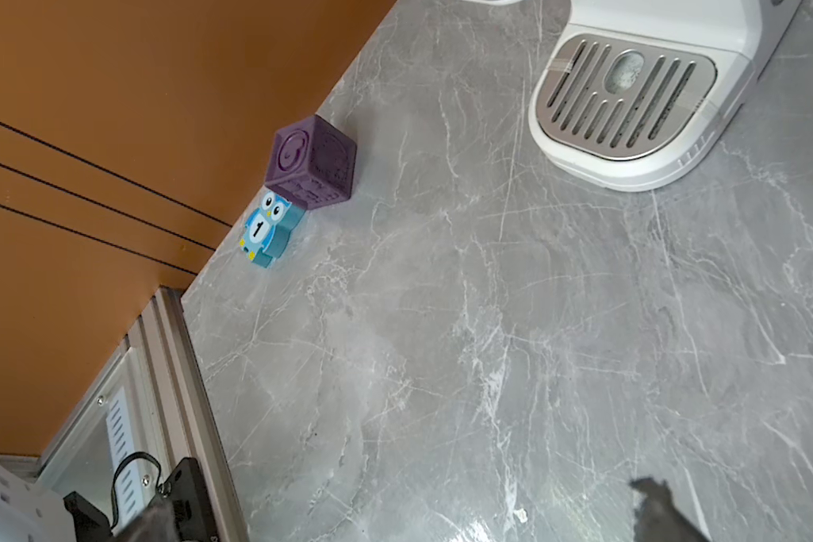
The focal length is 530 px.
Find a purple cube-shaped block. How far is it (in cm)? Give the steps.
Location: (308, 174)
Edges: (302, 207), (324, 119)
Apparent span = √((324 - 302)² + (207 - 119)²) = 91 px
Physical span ≈ 7.7 cm
Depth = focal length × physical span / apparent span = 530 × 7.7 / 91 = 44.8 cm
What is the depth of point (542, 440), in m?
0.307
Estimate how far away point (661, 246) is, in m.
0.303
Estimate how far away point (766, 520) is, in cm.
23.6
